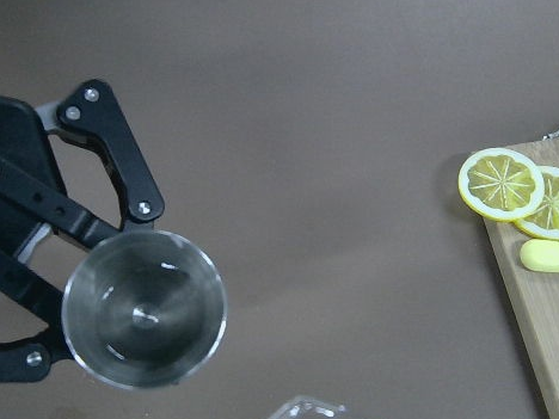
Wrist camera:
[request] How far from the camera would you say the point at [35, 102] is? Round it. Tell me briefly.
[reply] It's about 0.45 meters away.
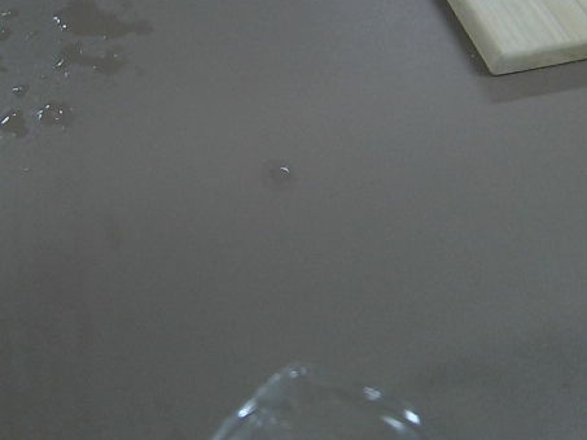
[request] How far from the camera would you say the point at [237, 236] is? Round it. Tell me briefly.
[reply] It's about 0.30 meters away.
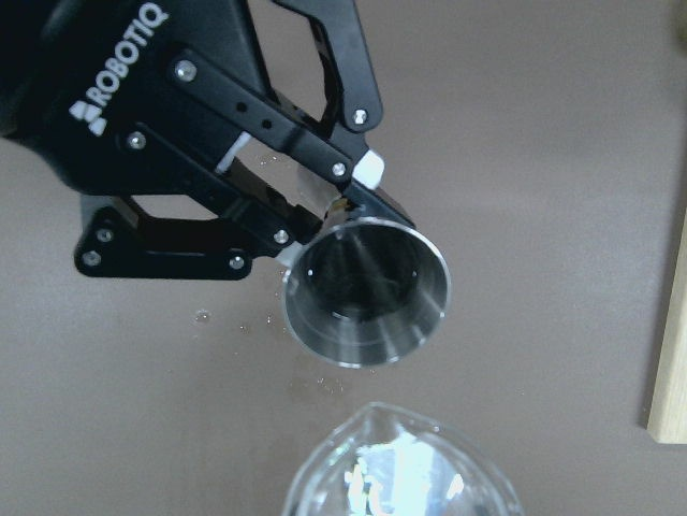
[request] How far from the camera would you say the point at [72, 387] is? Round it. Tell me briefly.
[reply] It's about 0.42 meters away.
